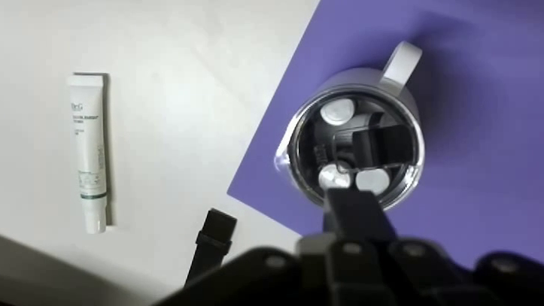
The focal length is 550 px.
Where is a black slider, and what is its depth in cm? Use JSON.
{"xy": [383, 147], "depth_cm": 34.3}
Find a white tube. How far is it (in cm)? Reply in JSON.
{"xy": [91, 147], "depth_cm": 48.5}
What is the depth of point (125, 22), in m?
0.462
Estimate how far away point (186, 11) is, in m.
0.447
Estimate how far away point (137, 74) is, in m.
0.472
